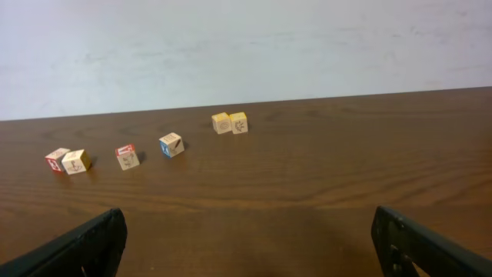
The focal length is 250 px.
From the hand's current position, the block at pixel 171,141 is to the left.
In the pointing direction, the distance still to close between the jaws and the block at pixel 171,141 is 317 mm.
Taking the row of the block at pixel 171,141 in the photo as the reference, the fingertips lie below it.
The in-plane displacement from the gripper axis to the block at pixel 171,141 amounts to 126 mm left and 114 mm down.
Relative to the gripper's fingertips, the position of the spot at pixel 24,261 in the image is lower.
